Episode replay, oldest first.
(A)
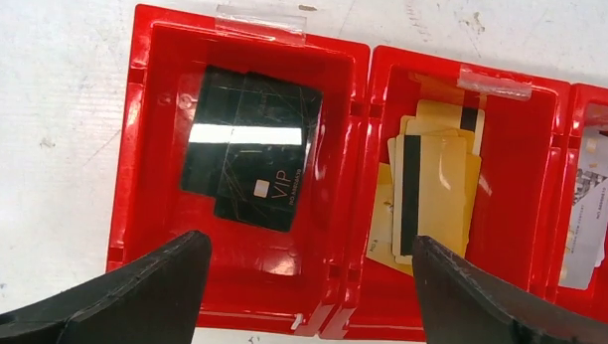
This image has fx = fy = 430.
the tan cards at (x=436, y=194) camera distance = 313 mm
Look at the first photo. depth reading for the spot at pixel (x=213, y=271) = 296 mm
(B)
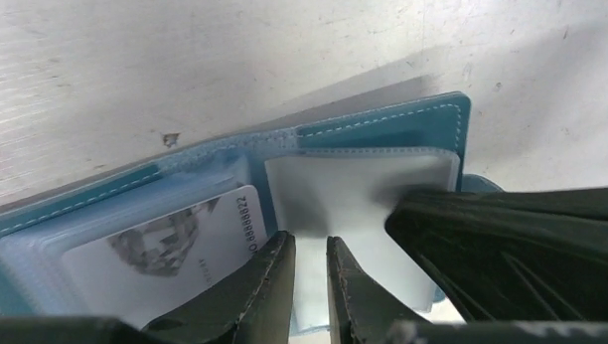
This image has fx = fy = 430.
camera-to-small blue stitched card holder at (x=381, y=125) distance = 141 mm
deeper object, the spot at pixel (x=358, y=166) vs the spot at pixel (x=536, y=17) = the spot at pixel (x=536, y=17)
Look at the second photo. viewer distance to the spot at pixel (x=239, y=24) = 120 mm
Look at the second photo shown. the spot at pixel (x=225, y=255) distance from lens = 135 mm
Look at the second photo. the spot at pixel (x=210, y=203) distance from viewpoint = 124 mm
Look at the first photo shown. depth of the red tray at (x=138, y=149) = 225 mm
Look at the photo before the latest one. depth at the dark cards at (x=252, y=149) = 294 mm
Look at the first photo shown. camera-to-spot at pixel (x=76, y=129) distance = 289 mm
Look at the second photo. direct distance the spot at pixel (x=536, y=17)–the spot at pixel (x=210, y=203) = 144 mm
